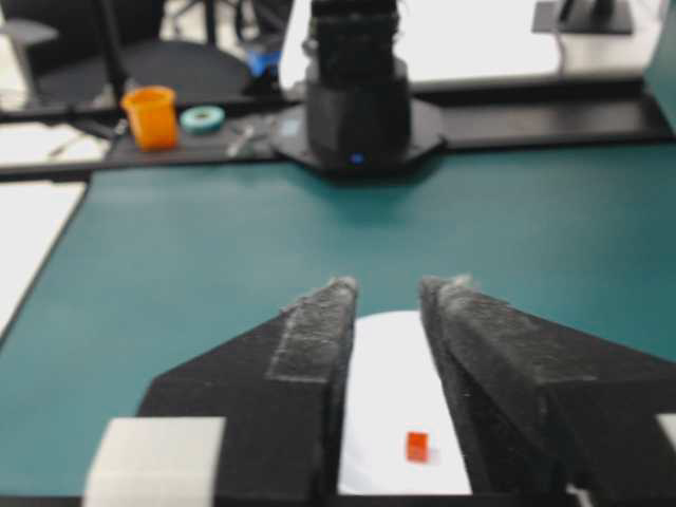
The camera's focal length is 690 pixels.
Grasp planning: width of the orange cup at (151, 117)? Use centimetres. 5.5 cm.
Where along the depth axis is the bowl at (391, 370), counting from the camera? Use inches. 18.4 in.
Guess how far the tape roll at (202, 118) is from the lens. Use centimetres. 86.1 cm.
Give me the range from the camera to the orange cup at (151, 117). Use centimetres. 79.0 cm.
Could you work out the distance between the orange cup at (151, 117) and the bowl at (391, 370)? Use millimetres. 473 mm.
